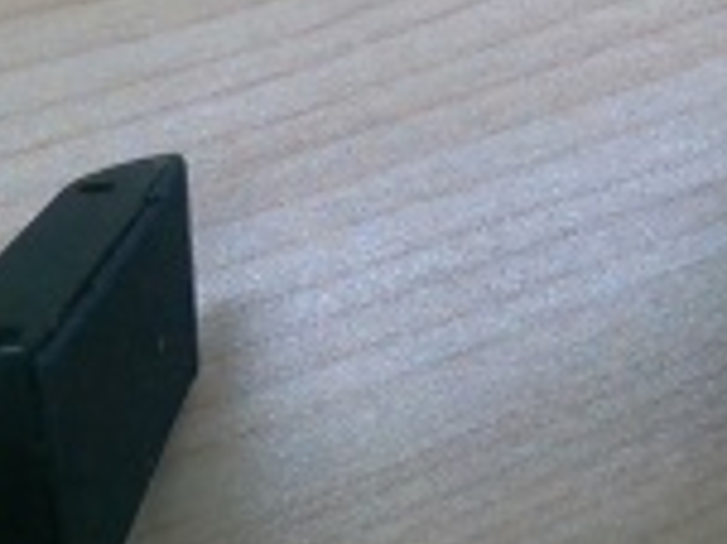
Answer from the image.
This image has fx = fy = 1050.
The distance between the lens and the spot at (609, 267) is 11.3 cm.
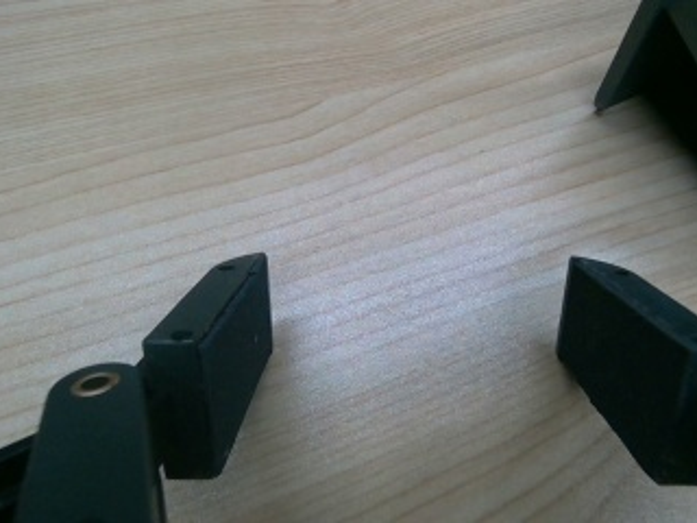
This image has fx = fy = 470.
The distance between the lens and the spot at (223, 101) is 14.8 cm.
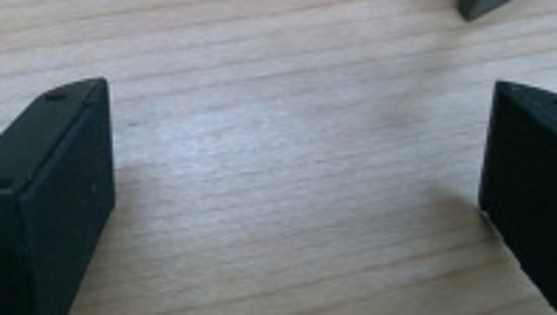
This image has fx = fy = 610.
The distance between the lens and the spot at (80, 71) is 11.8 cm.
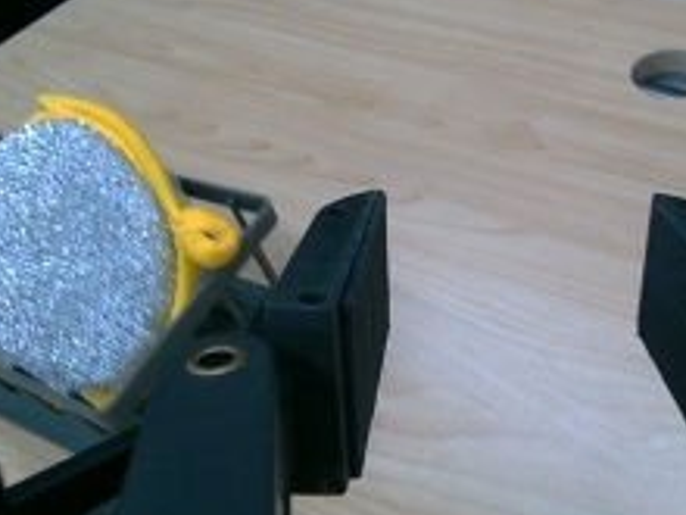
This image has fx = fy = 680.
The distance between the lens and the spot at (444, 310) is 32.4 cm.
